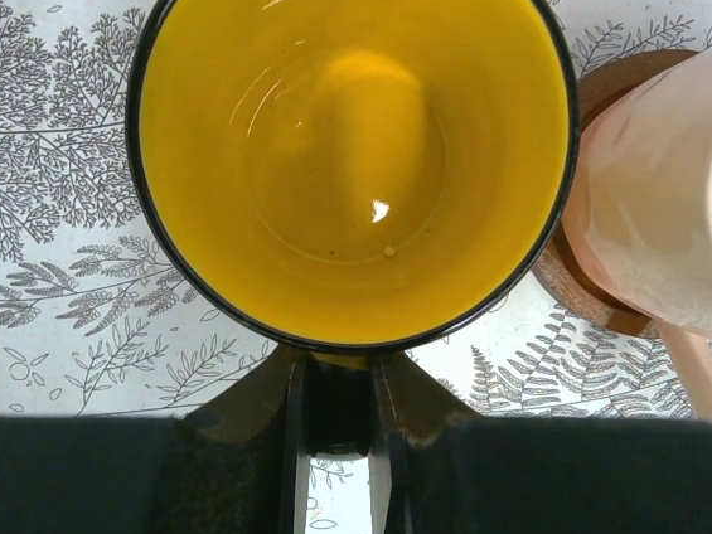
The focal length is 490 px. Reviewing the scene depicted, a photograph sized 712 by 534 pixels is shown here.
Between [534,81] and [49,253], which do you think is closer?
[534,81]

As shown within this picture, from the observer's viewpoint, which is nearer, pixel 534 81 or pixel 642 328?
pixel 534 81

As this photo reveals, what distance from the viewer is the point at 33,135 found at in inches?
7.64

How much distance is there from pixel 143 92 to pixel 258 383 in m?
0.06

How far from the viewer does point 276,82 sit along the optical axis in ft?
0.42

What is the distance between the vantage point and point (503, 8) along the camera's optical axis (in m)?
0.10

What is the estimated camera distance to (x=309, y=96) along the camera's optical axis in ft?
0.44

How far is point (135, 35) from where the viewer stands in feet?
0.62

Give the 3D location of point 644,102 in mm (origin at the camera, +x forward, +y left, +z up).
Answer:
(134, -79, 45)

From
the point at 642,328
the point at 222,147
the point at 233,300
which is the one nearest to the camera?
the point at 233,300

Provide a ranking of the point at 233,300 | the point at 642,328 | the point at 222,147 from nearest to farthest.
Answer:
the point at 233,300 → the point at 222,147 → the point at 642,328

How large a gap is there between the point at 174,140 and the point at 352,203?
0.179 ft

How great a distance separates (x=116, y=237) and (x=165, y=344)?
0.05m

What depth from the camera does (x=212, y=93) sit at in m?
0.11

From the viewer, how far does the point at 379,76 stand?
13.4cm

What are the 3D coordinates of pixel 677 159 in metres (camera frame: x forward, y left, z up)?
(0.109, -0.072, 0.024)

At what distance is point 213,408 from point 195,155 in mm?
58

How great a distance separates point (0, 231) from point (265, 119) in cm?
14.0

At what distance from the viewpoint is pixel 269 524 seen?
0.260ft

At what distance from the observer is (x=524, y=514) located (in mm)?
35

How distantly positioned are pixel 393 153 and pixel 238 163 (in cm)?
4.3

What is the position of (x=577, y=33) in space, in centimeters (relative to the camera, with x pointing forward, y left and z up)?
(18.9, -8.6, 9.1)

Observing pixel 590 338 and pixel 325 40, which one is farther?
pixel 590 338
